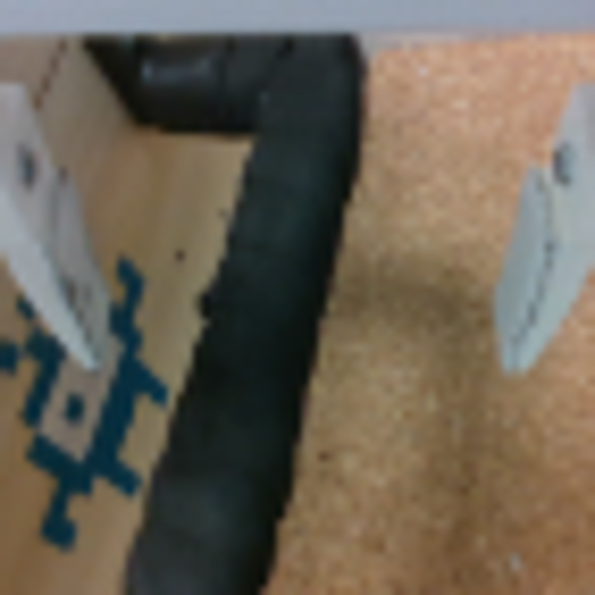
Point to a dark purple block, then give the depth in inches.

Not found

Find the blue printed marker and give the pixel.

(87, 389)

